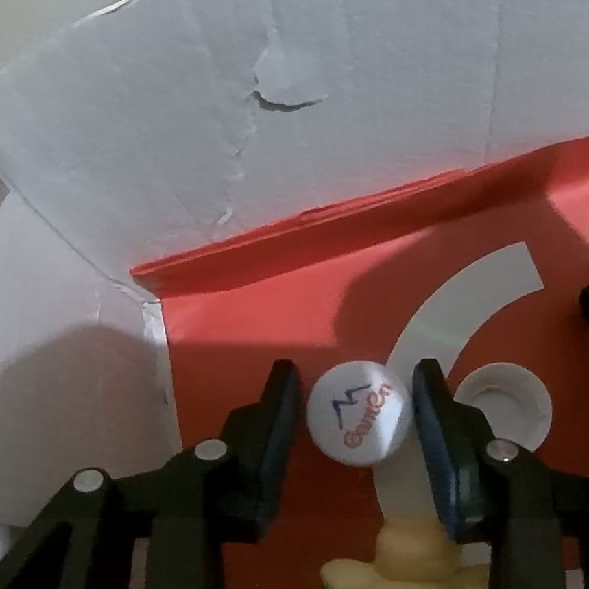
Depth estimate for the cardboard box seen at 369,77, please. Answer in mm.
97 mm.
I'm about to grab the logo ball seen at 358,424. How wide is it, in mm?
29 mm.
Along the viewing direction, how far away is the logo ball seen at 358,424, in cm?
10.6 cm.
